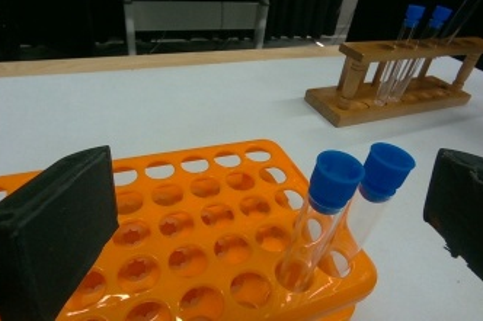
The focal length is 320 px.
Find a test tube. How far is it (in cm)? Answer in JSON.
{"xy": [413, 12], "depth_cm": 33.3}
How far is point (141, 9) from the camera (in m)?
1.613
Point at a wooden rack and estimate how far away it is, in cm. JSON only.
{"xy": [344, 102], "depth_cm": 35.5}
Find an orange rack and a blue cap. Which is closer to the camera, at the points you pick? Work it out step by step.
Orange rack: at (211, 198), depth: about 18.2 cm
Blue cap: at (336, 176), depth: about 10.9 cm
Depths: 10.9 < 18.2
Closer: blue cap
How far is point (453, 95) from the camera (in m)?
0.435
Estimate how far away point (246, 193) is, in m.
0.187
